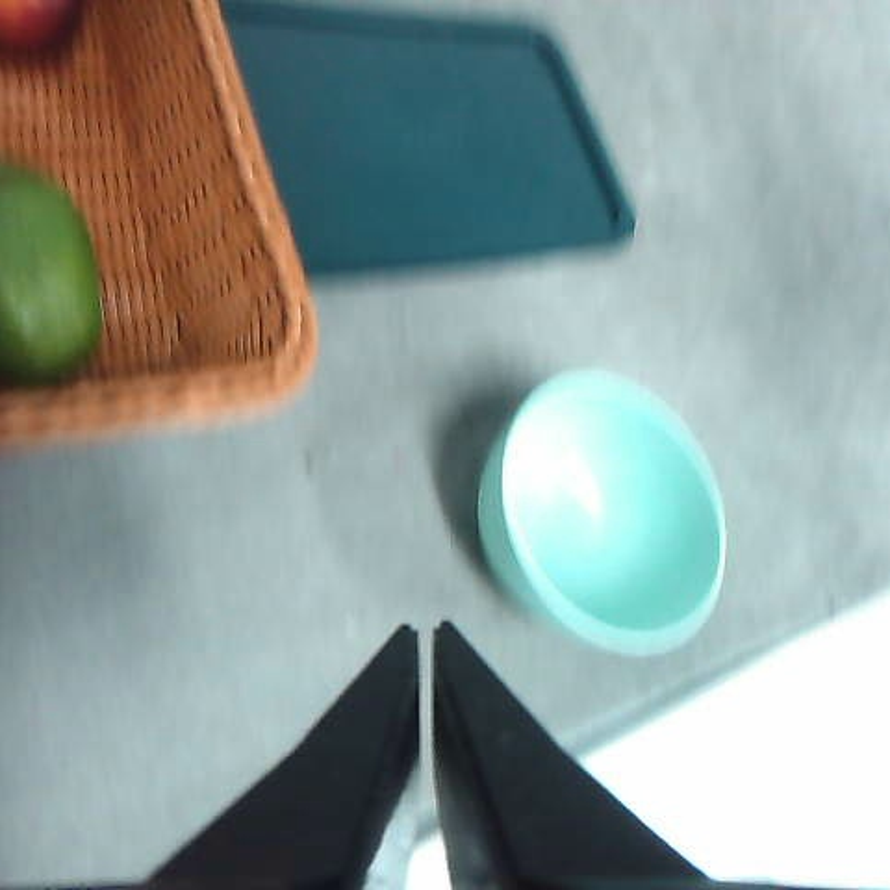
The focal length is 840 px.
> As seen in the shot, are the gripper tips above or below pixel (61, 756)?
above
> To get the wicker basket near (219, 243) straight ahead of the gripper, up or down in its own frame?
up
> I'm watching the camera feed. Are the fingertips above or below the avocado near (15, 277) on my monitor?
below
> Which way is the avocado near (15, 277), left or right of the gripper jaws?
left
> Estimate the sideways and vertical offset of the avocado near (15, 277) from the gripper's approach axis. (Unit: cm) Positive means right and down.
[-12.9, -2.8]
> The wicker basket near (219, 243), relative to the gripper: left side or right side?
left
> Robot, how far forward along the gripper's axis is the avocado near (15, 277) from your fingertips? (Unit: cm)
16.1
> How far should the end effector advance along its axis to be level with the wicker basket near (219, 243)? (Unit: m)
0.231
